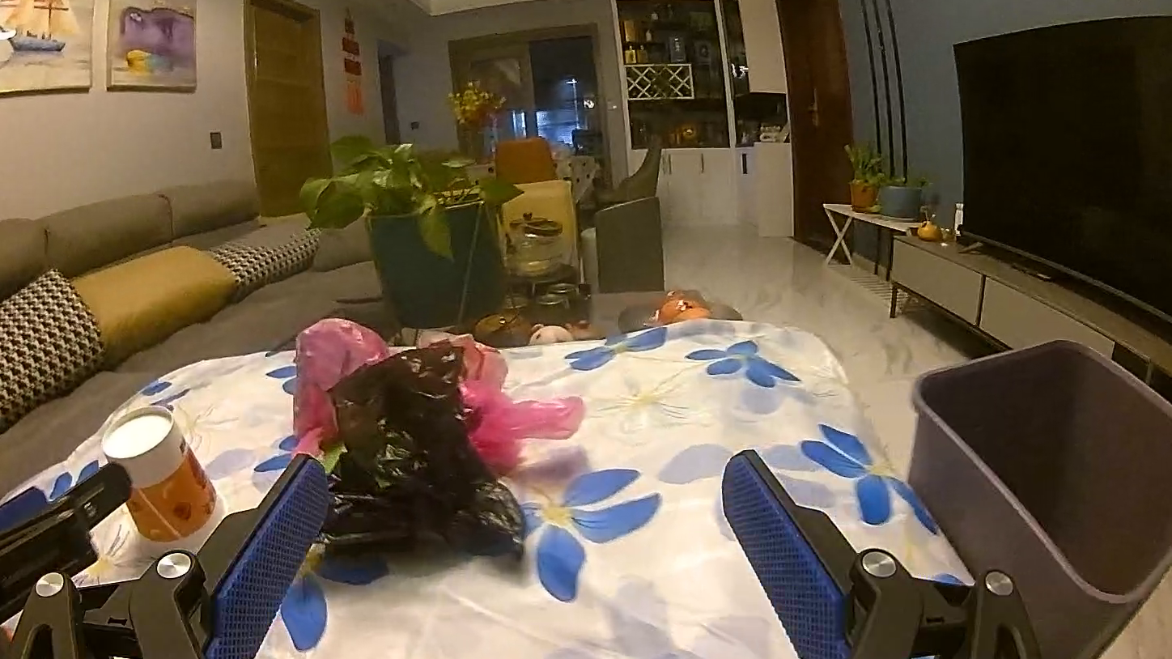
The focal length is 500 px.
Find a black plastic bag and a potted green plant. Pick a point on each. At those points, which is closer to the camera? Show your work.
Black plastic bag: at (411, 481), depth: about 24.3 cm
Potted green plant: at (434, 225), depth: about 53.1 cm
Depths: 24.3 < 53.1
Closer to the camera: black plastic bag
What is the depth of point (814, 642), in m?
0.06
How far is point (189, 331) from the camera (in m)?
1.36
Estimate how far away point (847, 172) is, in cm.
288.3
